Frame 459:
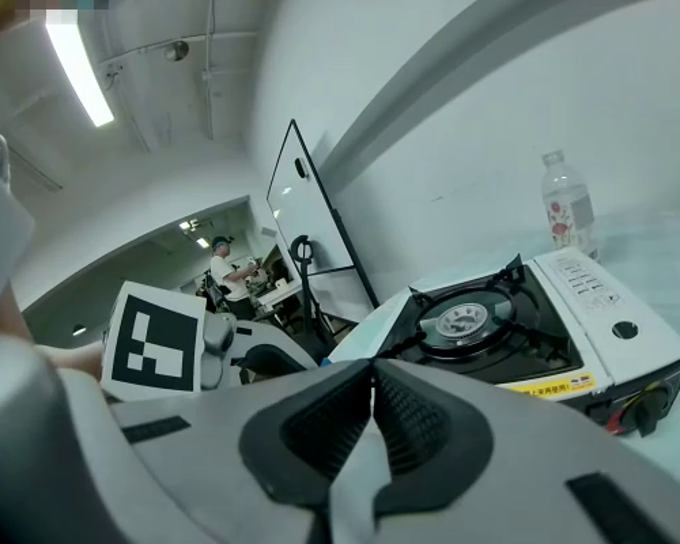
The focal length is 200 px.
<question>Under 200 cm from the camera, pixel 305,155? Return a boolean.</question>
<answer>True</answer>
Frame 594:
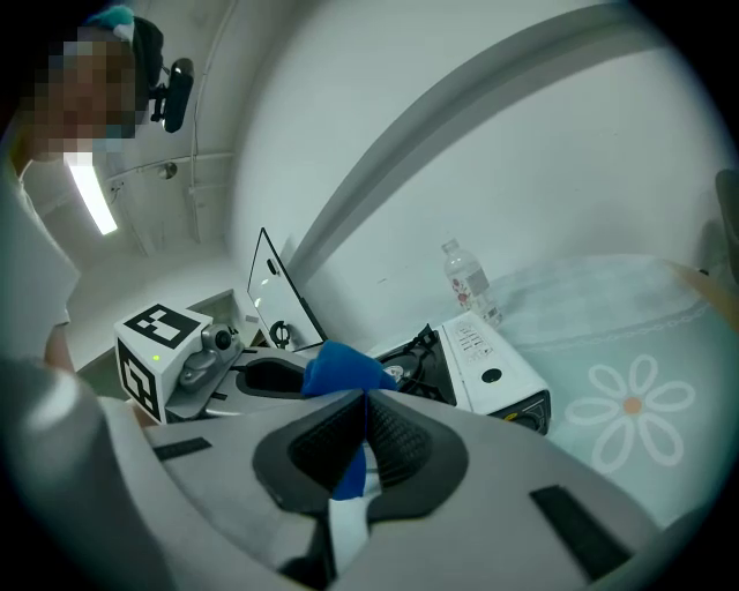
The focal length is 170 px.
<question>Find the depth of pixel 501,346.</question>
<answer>19.1 cm.</answer>
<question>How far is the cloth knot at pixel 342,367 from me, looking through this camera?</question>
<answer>12.3 cm.</answer>
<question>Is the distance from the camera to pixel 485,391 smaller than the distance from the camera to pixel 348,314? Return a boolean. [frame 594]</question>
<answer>True</answer>
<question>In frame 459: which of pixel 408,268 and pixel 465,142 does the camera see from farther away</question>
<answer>Pixel 408,268.</answer>
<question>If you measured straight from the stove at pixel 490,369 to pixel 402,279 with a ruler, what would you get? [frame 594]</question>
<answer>79.2 cm.</answer>
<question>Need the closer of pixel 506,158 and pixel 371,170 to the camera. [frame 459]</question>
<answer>Pixel 506,158.</answer>
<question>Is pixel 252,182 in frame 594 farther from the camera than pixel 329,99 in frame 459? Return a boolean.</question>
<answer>True</answer>
